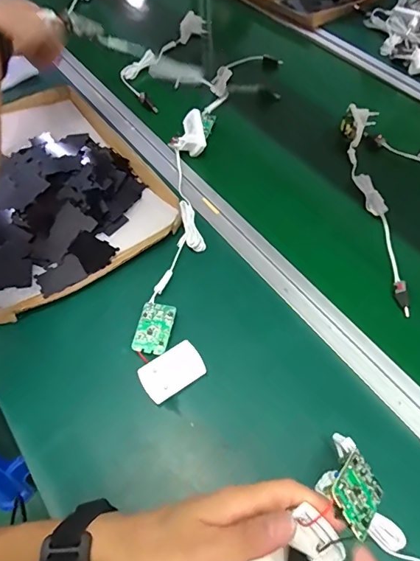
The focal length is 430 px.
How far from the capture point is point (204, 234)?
20.91 inches

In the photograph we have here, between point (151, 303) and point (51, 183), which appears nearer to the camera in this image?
point (151, 303)

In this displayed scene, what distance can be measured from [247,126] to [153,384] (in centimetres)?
44.6

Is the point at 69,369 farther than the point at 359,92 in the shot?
No

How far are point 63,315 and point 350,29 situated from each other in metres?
0.809

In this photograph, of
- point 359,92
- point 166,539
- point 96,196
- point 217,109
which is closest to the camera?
point 166,539

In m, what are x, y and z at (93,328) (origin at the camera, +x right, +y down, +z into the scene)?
(-0.124, 0.051, 0.472)

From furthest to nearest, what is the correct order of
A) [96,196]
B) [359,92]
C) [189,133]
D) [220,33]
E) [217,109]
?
1. [220,33]
2. [359,92]
3. [217,109]
4. [189,133]
5. [96,196]

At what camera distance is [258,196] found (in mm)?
669

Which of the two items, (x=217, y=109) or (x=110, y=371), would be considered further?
(x=217, y=109)

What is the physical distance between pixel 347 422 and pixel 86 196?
421 mm

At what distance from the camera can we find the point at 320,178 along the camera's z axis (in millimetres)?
655

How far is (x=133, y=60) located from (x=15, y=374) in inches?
22.98

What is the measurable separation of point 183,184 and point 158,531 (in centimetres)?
42.7

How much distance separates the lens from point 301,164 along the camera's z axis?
0.664 m

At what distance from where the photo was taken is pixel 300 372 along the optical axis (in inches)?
19.72

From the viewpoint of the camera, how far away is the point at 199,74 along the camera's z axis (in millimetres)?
730

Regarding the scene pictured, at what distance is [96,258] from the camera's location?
1.696 ft

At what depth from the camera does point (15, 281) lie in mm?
500

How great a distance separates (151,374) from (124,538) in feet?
0.552

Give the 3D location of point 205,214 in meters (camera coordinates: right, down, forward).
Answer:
(-0.006, -0.086, 0.559)

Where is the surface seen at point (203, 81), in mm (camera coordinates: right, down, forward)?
(-12, -344, 732)

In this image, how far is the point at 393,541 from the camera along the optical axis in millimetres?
331
